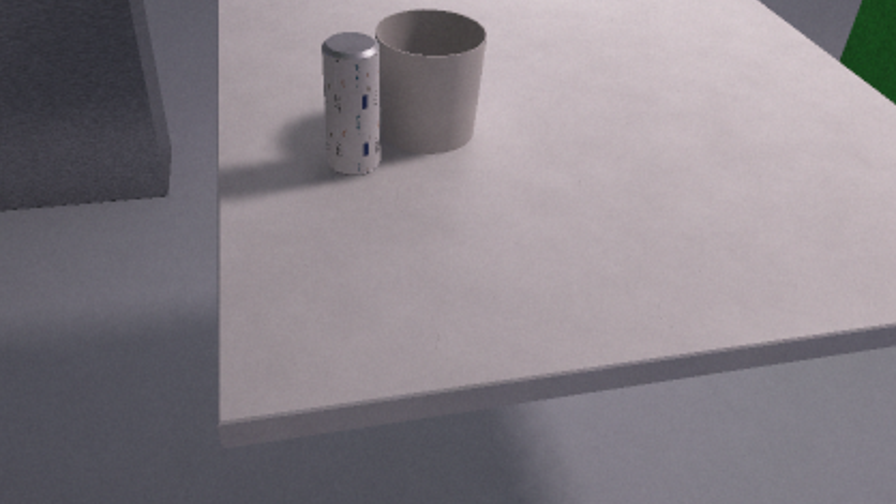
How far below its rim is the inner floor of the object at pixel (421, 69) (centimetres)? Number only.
10.6
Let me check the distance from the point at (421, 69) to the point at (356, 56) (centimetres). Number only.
7.9
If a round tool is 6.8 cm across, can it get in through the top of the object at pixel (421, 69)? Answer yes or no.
Yes
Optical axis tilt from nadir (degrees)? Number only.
50
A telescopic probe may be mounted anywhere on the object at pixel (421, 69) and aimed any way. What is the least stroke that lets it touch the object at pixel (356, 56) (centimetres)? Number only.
2.2
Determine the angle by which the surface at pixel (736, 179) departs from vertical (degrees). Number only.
90
